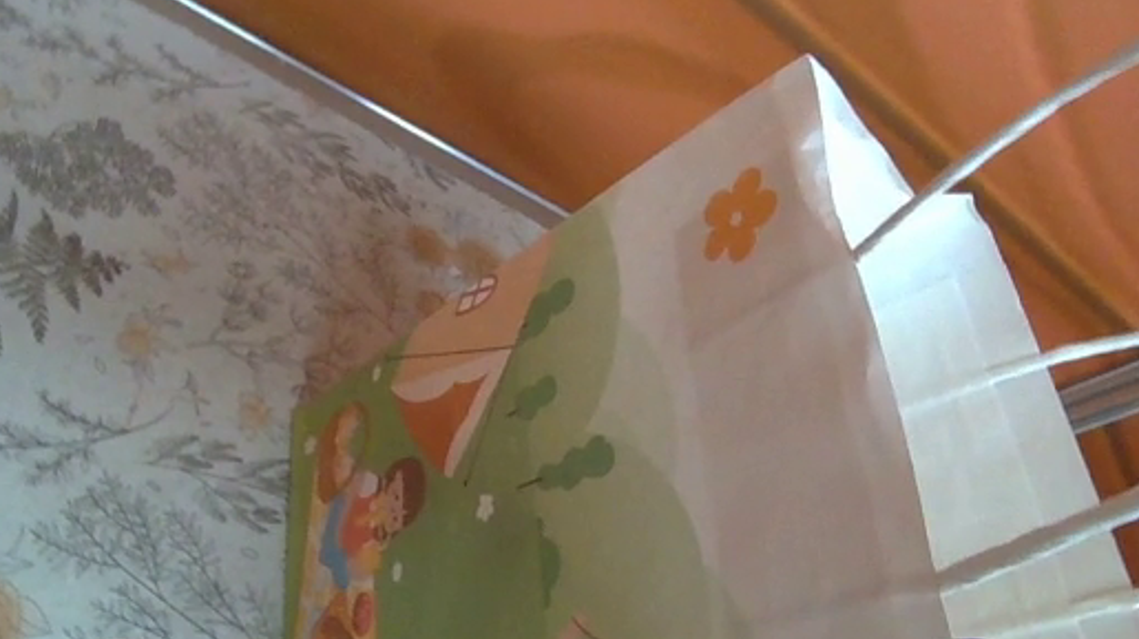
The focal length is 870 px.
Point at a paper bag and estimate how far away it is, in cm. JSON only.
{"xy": [629, 520], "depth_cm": 22.1}
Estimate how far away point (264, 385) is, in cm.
39.2
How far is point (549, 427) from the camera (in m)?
0.255
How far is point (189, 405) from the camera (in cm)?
36.5
